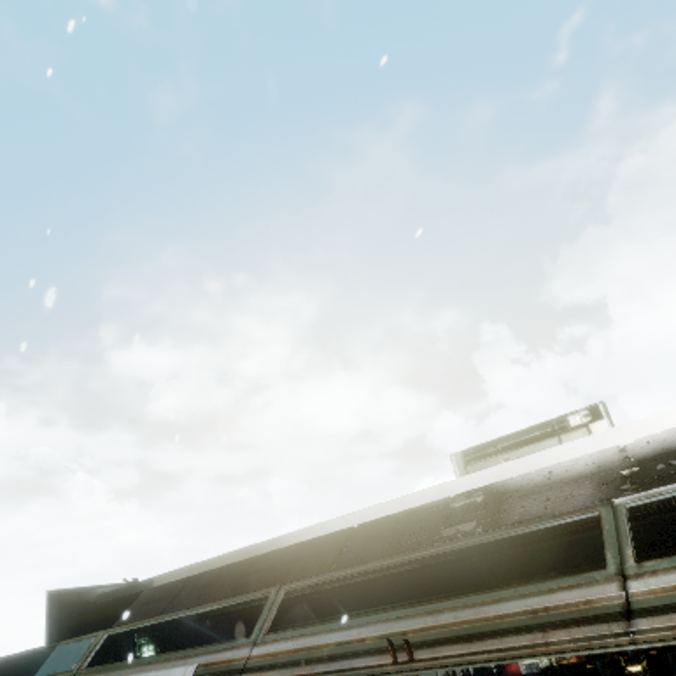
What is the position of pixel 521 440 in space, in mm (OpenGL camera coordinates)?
(3080, -1843, -9489)

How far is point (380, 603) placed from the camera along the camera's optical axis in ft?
37.6

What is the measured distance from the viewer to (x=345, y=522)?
26.2 ft

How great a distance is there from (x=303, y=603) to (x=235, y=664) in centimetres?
754

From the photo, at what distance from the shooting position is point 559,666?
1051 cm

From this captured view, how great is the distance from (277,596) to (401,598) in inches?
247

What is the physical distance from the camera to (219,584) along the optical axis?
27.2ft

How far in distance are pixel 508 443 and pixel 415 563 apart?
268 centimetres

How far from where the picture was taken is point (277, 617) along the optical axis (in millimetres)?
12748

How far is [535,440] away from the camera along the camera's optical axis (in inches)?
368

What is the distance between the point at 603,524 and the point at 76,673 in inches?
280

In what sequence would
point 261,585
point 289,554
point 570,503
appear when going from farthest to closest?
point 289,554, point 261,585, point 570,503

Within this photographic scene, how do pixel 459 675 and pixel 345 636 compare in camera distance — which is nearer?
pixel 345 636

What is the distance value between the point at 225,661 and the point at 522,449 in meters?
6.04

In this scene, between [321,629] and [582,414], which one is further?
[582,414]

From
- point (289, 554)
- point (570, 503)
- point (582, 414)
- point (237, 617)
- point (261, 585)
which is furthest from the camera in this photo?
point (237, 617)

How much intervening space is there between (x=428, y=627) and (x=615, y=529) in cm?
161

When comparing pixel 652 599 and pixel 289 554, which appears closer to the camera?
pixel 652 599

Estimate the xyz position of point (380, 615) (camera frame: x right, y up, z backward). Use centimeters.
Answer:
(37, -249, -468)

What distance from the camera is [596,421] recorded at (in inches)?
350

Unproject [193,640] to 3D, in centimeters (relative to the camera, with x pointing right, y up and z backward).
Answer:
(-349, -737, -1249)

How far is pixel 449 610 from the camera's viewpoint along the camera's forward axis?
4.30 m

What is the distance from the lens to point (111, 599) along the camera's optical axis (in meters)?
10.8
